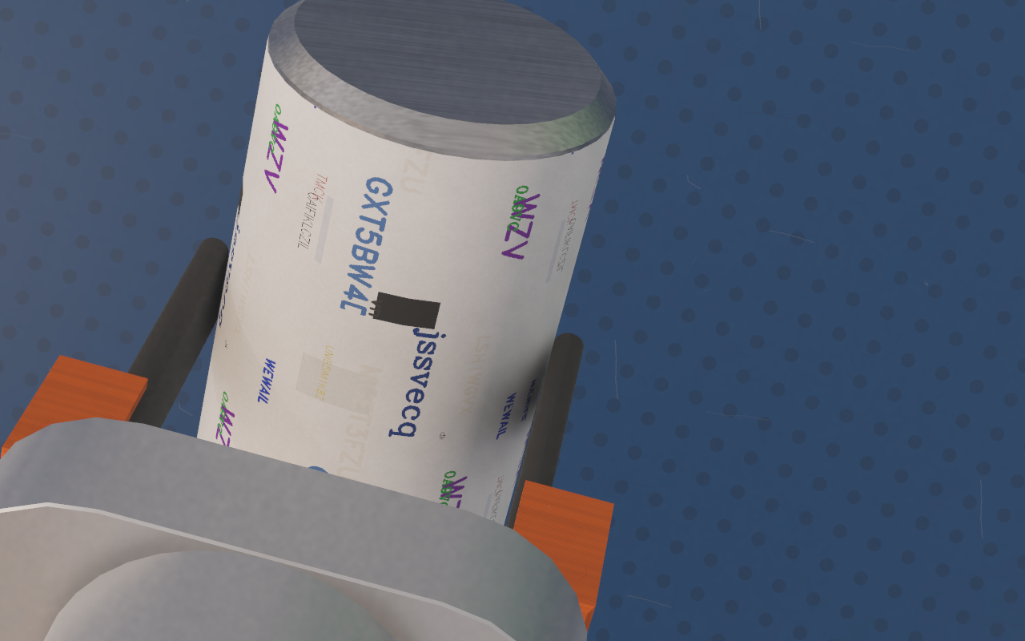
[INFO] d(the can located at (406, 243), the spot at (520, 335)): 3.4 cm.
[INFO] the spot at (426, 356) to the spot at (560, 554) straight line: 5.5 cm.
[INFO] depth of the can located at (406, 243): 39.2 cm.
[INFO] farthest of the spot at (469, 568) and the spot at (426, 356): The spot at (426, 356).
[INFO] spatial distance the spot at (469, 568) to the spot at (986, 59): 105.6 cm.
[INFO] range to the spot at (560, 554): 36.7 cm.
